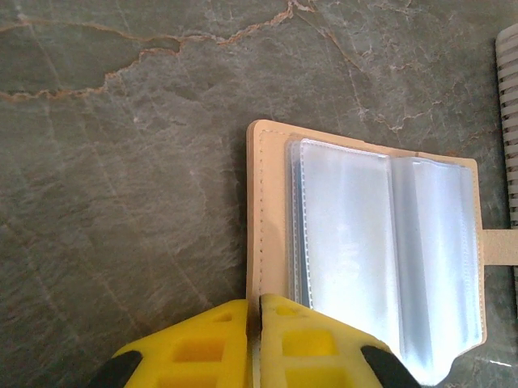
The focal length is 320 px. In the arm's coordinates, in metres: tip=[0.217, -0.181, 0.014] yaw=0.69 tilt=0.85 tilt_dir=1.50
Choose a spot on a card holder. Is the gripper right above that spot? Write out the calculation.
Card holder: at (384, 262)
Going straight down, the gripper lands at: (248, 309)
Gap right in the picture: about 0.057 m
Gap up in the picture: about 0.011 m
Picture right, in the arm's axes = (cos(yaw), sin(yaw)) = (cos(0.69), sin(0.69)) = (0.771, 0.637)
Picture up, in the arm's axes = (-sin(yaw), cos(yaw)) = (-0.637, 0.771)
Move = gap right * picture right + gap up * picture up = 0.057 * (0.771, 0.637) + 0.011 * (-0.637, 0.771) = (0.037, 0.045) m
Target = tip + move = (0.217, -0.181) + (0.037, 0.045) = (0.254, -0.136) m
Length of the move = sqrt(0.037^2 + 0.045^2) = 0.058 m
Lined up (within 0.02 m)? 0.058 >= 0.02, so no
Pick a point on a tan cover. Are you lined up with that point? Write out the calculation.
Tan cover: at (269, 137)
Going straight down, the gripper lands at: (248, 309)
Gap right in the picture: about 0.004 m
Gap up in the picture: about 0.054 m
Picture right, in the arm's axes = (cos(yaw), sin(yaw)) = (cos(0.69), sin(0.69)) = (0.771, 0.637)
Picture up, in the arm's axes = (-sin(yaw), cos(yaw)) = (-0.637, 0.771)
Move = gap right * picture right + gap up * picture up = 0.004 * (0.771, 0.637) + 0.054 * (-0.637, 0.771) = (-0.031, 0.044) m
Target = tip + move = (0.217, -0.181) + (-0.031, 0.044) = (0.186, -0.137) m
Length of the move = sqrt((-0.031)^2 + 0.044^2) = 0.054 m
Lined up (within 0.02 m)? 0.054 >= 0.02, so no
